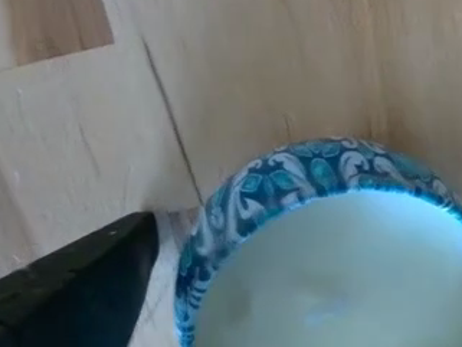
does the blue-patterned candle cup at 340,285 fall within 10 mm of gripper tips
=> no
